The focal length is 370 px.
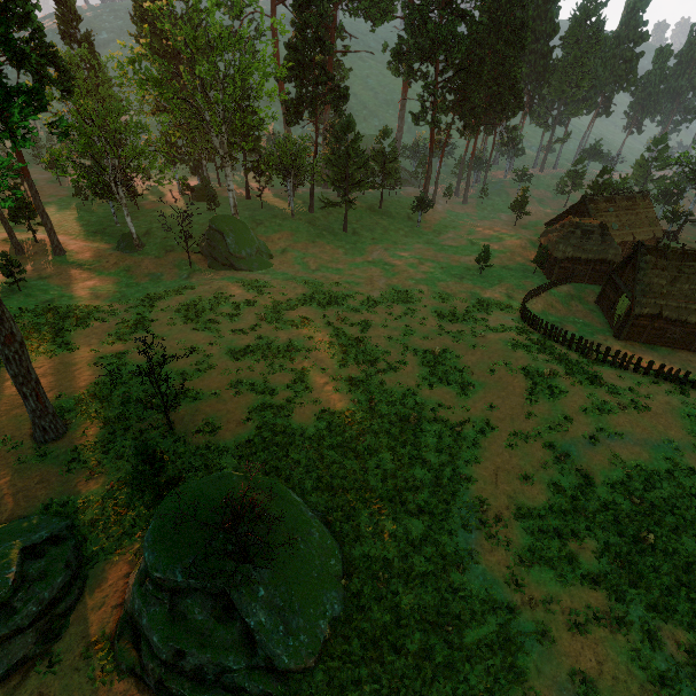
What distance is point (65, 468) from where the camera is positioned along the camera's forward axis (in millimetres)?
17881

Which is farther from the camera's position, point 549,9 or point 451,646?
point 549,9

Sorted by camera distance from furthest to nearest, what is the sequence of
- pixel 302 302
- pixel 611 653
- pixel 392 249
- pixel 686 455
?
pixel 392 249 > pixel 302 302 > pixel 686 455 > pixel 611 653

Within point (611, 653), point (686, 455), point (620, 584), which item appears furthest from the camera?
point (686, 455)

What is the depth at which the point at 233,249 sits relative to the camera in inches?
1620

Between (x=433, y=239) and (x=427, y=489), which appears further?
(x=433, y=239)

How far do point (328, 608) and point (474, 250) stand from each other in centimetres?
4714

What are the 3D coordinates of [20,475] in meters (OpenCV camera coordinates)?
(-15.44, 5.99, 17.38)

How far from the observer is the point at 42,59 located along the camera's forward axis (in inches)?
1325

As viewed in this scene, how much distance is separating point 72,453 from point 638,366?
34240 mm

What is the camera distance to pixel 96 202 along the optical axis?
2198 inches

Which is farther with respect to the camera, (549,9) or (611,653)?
(549,9)

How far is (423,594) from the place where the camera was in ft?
45.5

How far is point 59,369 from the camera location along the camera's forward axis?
946 inches

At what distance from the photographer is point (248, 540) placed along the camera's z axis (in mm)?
13303

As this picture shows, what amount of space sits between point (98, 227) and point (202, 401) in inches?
1526

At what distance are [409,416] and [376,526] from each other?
24.9ft

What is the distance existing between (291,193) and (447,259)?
903 inches

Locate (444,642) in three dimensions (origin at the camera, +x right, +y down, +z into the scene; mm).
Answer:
(3363, 10281, 12732)

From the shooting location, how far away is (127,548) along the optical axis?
48.3ft

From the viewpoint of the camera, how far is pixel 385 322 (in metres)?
32.5

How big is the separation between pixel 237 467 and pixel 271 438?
232cm

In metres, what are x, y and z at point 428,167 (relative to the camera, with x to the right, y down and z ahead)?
(12.75, -28.59, 58.28)
